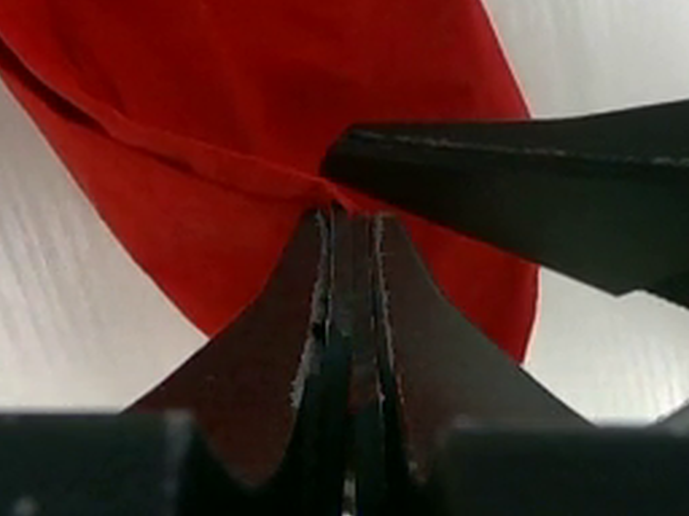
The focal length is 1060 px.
Give me the range from the camera to the spot at pixel (154, 487). -> The spot at pixel (154, 487) sits about 3.6 centimetres away.
Is the spot at pixel (251, 385) less than 5 centimetres from the camera? Write 1 for yes and 0 for no. -> 0
Depth check: is the spot at pixel (687, 219) in front of the spot at pixel (219, 202) from the camera's point of view? Write 1 for yes and 0 for no. -> 1
If I'm looking through this camera, how far away is the spot at pixel (238, 278)? -> Maybe 21.1 centimetres.
How long would a straight line from the spot at pixel (238, 278) to the spot at pixel (687, 219) be? -> Just about 9.1 centimetres.
What is the Euclidean distance between the spot at pixel (410, 100) and the spot at pixel (219, 202)? -> About 4.7 centimetres, straight-line.
What's the depth of the spot at pixel (410, 100) in this frame? -> Approximately 22.1 centimetres.
